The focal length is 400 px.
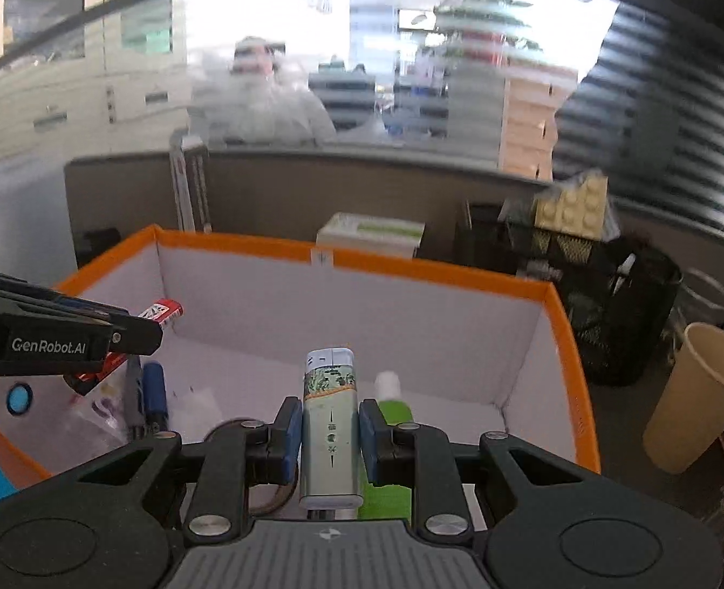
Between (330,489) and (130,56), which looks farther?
(130,56)

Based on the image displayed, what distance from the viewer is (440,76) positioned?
12.91 inches

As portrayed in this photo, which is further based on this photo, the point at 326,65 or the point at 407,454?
the point at 326,65

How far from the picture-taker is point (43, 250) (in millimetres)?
272

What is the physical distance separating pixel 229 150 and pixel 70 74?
1.005 feet

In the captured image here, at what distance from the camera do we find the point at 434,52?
31.7 centimetres

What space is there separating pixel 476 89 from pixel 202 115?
0.867ft

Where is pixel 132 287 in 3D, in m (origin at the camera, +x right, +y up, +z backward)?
(-0.170, 0.007, -0.265)

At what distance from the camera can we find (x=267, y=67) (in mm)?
357

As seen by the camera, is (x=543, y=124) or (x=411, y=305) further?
(x=543, y=124)

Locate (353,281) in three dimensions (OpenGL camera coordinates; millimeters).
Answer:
(-5, 8, -249)

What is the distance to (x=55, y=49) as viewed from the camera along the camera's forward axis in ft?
1.229

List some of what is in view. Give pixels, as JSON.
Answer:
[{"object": "paper cup", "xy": [698, 395]}, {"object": "black mesh basket", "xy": [606, 299]}, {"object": "green tube", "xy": [392, 403]}, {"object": "red lighter", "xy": [157, 312]}]

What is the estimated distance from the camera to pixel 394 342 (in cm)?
26.3

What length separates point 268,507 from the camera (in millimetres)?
193

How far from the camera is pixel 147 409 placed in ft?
0.662

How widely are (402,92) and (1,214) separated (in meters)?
0.368

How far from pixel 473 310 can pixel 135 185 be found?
17.35 inches
